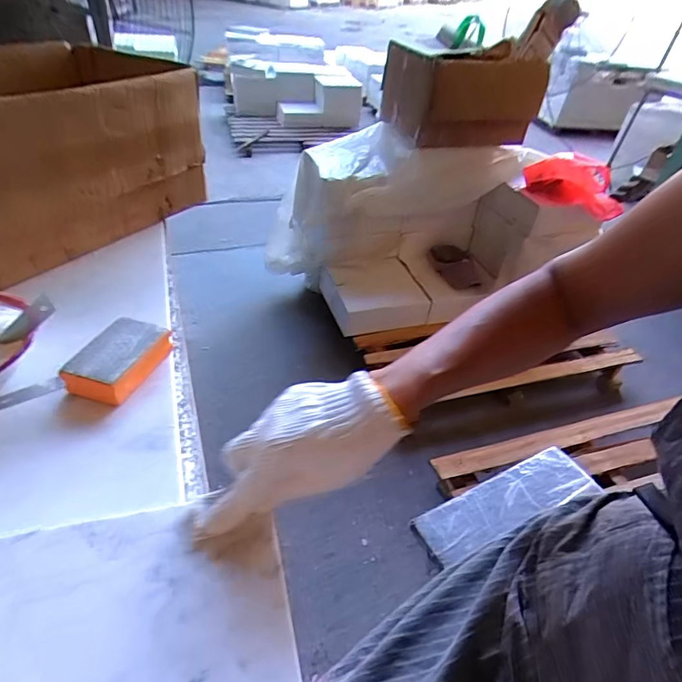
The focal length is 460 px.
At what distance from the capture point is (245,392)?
1584 mm

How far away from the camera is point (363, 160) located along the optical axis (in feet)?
4.965

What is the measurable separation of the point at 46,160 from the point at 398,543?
1082 mm

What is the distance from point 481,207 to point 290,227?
2.365 feet

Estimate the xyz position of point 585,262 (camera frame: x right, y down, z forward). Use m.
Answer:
(0.188, -0.061, 0.351)

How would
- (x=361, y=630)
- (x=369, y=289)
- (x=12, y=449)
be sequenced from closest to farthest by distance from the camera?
(x=12, y=449)
(x=361, y=630)
(x=369, y=289)

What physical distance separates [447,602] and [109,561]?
27.2 centimetres

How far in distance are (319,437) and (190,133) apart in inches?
24.50

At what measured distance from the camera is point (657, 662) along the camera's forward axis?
0.256 meters

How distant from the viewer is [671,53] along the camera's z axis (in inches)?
84.17

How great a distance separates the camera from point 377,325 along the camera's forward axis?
5.097ft

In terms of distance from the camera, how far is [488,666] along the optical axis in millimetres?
348

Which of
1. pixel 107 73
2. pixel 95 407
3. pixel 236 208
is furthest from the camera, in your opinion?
pixel 236 208

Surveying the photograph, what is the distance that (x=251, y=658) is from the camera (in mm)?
276

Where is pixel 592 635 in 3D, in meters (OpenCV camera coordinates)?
(0.168, 0.198, 0.306)

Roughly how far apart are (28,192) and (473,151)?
1301 mm

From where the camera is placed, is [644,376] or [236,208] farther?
[236,208]

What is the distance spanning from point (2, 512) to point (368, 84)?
2.760 metres

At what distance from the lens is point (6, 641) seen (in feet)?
0.885

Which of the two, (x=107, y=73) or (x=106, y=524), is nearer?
(x=106, y=524)

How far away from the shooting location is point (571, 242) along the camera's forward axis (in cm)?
155.0

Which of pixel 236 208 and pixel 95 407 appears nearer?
pixel 95 407

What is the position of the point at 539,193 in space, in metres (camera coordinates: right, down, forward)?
(0.636, -0.473, 1.461)
